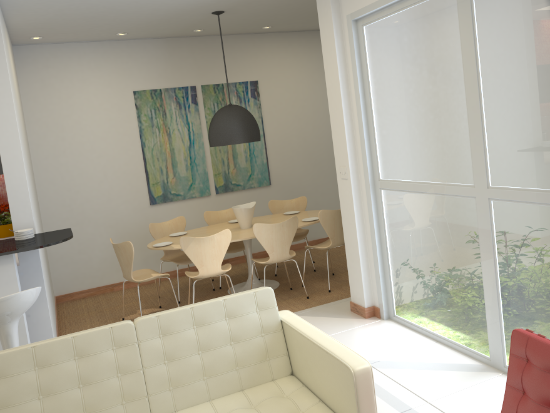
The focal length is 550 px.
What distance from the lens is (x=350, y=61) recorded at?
187 inches

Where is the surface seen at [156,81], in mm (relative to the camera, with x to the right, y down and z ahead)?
(-1565, -1654, 7277)

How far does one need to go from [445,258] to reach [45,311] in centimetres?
324

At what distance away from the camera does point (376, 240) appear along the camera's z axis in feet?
16.1

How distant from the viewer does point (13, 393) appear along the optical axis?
8.79ft

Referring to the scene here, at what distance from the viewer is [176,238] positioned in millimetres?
6362

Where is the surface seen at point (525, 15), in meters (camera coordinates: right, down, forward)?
(1.43, -1.08, 3.06)

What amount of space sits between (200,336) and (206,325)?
0.22ft

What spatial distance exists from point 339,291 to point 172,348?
3.33 m

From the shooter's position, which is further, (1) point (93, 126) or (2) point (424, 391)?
(1) point (93, 126)

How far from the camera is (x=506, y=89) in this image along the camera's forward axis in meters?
3.29

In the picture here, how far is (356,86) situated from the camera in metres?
4.74

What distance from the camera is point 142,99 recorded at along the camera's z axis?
23.7 ft

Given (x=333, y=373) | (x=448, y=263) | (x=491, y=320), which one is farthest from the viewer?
(x=448, y=263)

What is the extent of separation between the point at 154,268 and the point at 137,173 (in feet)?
4.23

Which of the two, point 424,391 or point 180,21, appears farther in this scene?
point 180,21

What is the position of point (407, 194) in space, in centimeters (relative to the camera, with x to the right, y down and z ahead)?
(107, -9, 444)

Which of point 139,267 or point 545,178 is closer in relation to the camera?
point 545,178

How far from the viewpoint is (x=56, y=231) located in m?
4.60

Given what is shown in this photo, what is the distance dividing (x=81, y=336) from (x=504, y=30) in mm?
2913

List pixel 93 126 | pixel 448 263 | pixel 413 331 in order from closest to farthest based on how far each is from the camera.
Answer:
pixel 448 263 → pixel 413 331 → pixel 93 126

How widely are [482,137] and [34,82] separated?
5434 millimetres

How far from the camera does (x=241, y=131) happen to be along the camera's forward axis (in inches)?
239
